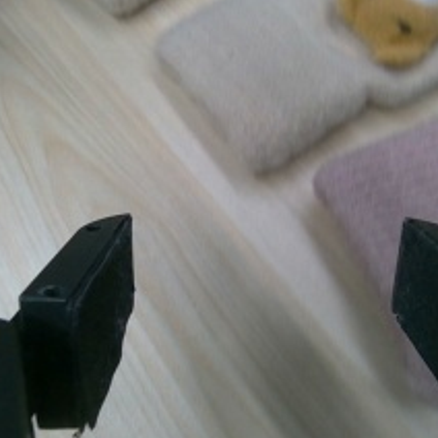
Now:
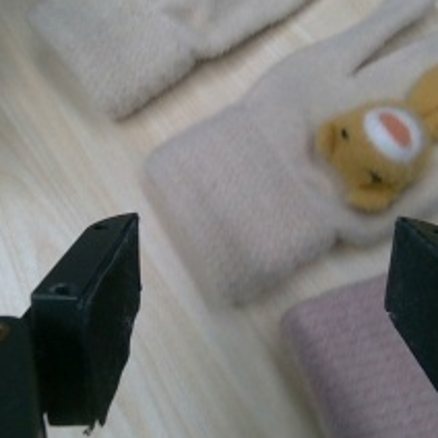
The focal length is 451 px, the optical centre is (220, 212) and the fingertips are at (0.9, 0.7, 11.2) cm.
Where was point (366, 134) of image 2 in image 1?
out of view
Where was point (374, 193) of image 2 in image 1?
[404, 46]
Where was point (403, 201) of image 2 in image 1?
[437, 54]
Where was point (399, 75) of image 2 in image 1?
out of view
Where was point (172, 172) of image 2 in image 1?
[185, 46]
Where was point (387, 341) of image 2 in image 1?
[435, 185]
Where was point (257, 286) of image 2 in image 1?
[285, 148]
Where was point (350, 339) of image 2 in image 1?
[393, 185]
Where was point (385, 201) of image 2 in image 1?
[417, 53]
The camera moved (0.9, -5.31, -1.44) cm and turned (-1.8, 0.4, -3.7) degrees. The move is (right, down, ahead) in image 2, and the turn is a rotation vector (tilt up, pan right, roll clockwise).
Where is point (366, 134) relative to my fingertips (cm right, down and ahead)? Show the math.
Same point in image 1: out of view, so can't triangulate
Depth ~ 17.0 cm
Right of the camera = (x - centre x) * depth / focal length = (366 - 220) * 17.0 / 451 = 5.5 cm
Down from the camera = (y - centre y) * depth / focal length = (134 - 212) * 17.0 / 451 = -2.9 cm
Offset = (right, down, depth) - fingertips = (5.5, -2.9, 17.0) - (0.9, 0.7, 11.2) = (4.6, -3.6, 5.8) cm
Between the fingers? no
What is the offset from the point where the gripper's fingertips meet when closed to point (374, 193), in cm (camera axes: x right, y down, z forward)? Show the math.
Same point in image 1: (404, 46)
Lens distortion: small
Without the rotation = (404, 46) rotated by (1.8, -0.4, 3.7) degrees = (413, 43)
Parallax in y = 43 - 193 = -150 px
Pixels from centre = 43 - 212 = -169 px
Depth = (focal length * move down - pixels from centre * move ahead) / parallax = (451 * (-5.31) - (-169) * (-1.44)) / (-150) = (-2394.81 - 243.36) / (-150) = -2638.17 / (-150) = 17.6 cm
Right of the camera = (x - centre x) * depth / focal length = (374 - 220) * 17.6 / 451 = 6.0 cm
Down from the camera = (y - centre y) * depth / focal length = (193 - 212) * 17.6 / 451 = -0.7 cm
Offset = (right, down, depth) - fingertips = (6.0, -0.7, 17.6) - (0.9, 0.7, 11.2) = (5.1, -1.4, 6.4) cm
Between the fingers? no
